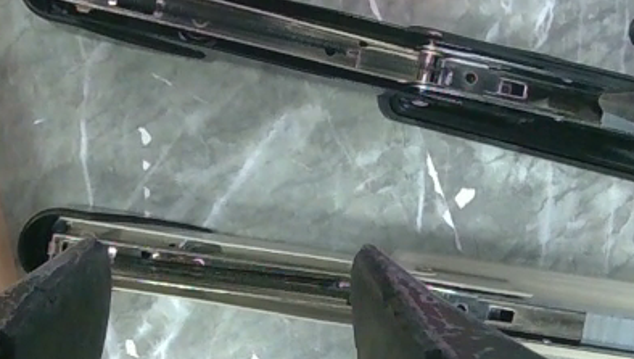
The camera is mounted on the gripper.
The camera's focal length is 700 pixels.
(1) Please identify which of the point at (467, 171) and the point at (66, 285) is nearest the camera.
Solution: The point at (66, 285), by the look of it.
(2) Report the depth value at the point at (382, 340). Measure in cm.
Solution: I'd say 11.4 centimetres.
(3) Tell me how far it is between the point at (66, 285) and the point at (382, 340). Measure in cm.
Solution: Best guess: 5.2 centimetres.
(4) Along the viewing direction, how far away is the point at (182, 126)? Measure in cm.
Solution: About 26.2 centimetres from the camera.
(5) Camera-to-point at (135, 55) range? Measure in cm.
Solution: Approximately 25.6 centimetres.
